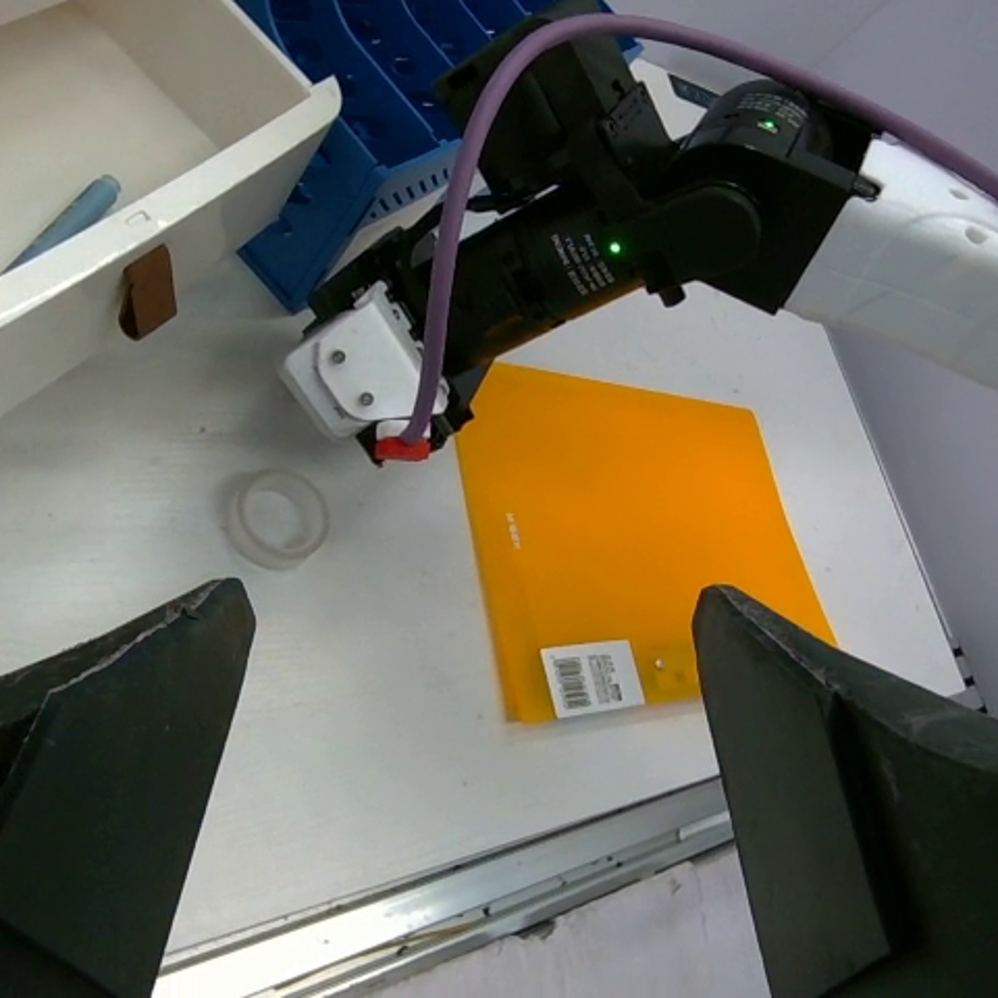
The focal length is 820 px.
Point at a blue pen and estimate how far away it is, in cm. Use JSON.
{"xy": [94, 198], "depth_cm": 34.3}
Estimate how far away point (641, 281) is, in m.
0.32
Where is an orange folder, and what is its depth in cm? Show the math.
Pixel: (618, 500)
Edges: (613, 384), (674, 699)
Size in pixels = sqrt((674 - 613)^2 + (699 - 384)^2) = 321 px
Real size: about 24.1 cm
Depth = focal length * real size / size in pixels = 820 * 24.1 / 321 = 61.6 cm
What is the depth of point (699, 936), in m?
0.49
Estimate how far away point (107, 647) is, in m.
0.11
